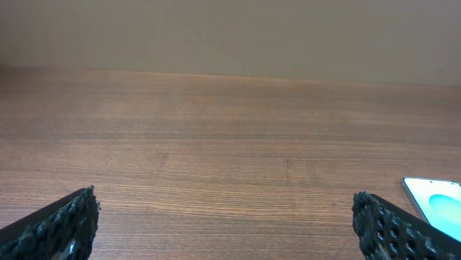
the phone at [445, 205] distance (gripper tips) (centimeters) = 34.3
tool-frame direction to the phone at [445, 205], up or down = down
